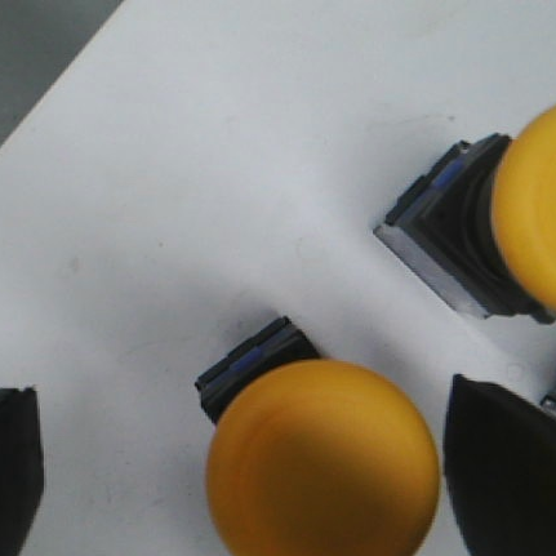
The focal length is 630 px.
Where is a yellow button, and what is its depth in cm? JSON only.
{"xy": [321, 476], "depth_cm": 10.2}
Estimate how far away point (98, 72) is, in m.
0.176
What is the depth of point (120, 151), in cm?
17.6
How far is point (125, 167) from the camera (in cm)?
17.6
